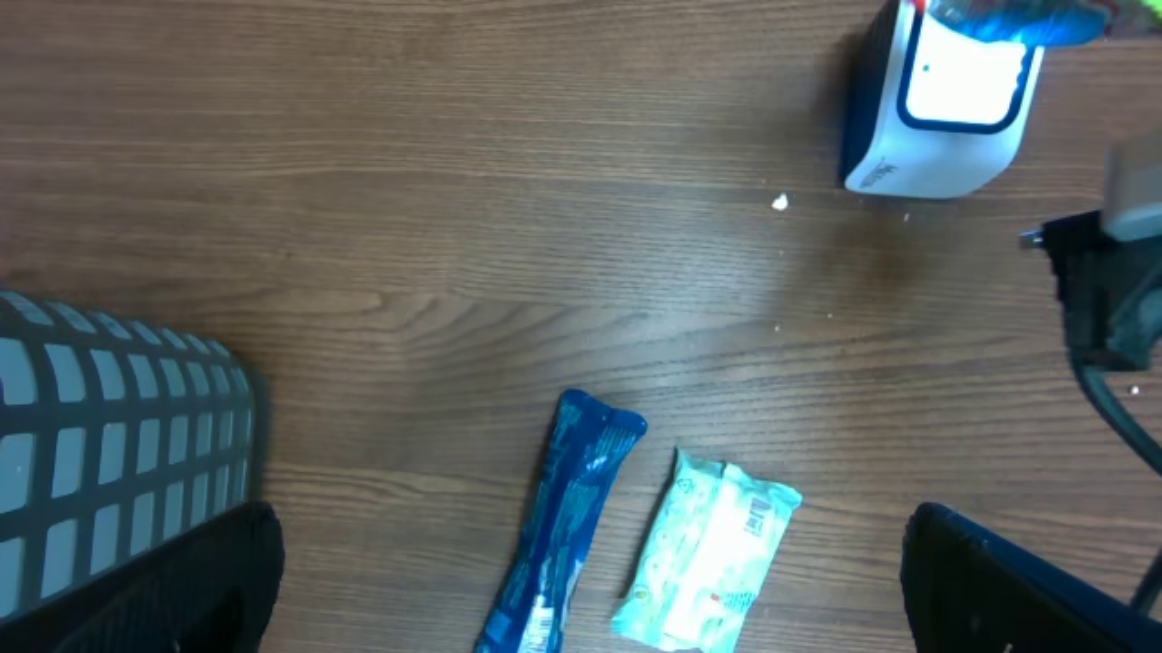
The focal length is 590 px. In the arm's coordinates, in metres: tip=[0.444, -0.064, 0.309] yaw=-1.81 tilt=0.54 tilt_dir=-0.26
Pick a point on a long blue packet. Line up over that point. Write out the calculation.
Long blue packet: pixel (600, 432)
Spot straight below the gripper: (576, 418)
Gap right in the picture ≈ 0.015 m
Gap up in the picture ≈ -0.008 m
Picture right, in the arm's axes = (cos(yaw), sin(yaw)) = (cos(-1.81), sin(-1.81)) = (-0.237, -0.972)
Picture up, in the arm's axes = (-sin(yaw), cos(yaw)) = (0.972, -0.237)
Move = gap right * picture right + gap up * picture up = 0.015 * (-0.237, -0.972) + (-0.008) * (0.972, -0.237) = (-0.011, -0.013) m
New position = tip + move = (0.444, -0.064) + (-0.011, -0.013) = (0.433, -0.077) m
Length of the move = sqrt((-0.011)^2 + (-0.013)^2) = 0.017 m
Lined up already (within 0.02 m)? 0.017 < 0.02, so yes
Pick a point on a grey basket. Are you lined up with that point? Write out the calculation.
Grey basket: pixel (131, 399)
Spot straight below the gripper: (576, 418)
Gap right in the picture ≈ -0.194 m
Gap up in the picture ≈ 0.014 m
Picture right, in the arm's axes = (cos(yaw), sin(yaw)) = (cos(-1.81), sin(-1.81)) = (-0.237, -0.972)
Picture up, in the arm's axes = (-sin(yaw), cos(yaw)) = (0.972, -0.237)
Move = gap right * picture right + gap up * picture up = -0.194 * (-0.237, -0.972) + 0.014 * (0.972, -0.237) = (0.060, 0.185) m
New position = tip + move = (0.444, -0.064) + (0.060, 0.185) = (0.504, 0.121) m
Length of the move = sqrt(0.060^2 + 0.185^2) = 0.194 m
Lined up (within 0.02 m)? 0.194 >= 0.02, so no
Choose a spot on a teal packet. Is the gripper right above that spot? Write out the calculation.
Teal packet: pixel (723, 516)
Spot straight below the gripper: (576, 418)
Gap right in the picture ≈ 0.094 m
Gap up in the picture ≈ -0.059 m
Picture right, in the arm's axes = (cos(yaw), sin(yaw)) = (cos(-1.81), sin(-1.81)) = (-0.237, -0.972)
Picture up, in the arm's axes = (-sin(yaw), cos(yaw)) = (0.972, -0.237)
Move = gap right * picture right + gap up * picture up = 0.094 * (-0.237, -0.972) + (-0.059) * (0.972, -0.237) = (-0.080, -0.077) m
New position = tip + move = (0.444, -0.064) + (-0.080, -0.077) = (0.364, -0.141) m
Length of the move = sqrt((-0.080)^2 + (-0.077)^2) = 0.111 m
Lined up (within 0.02 m)? 0.111 >= 0.02, so no
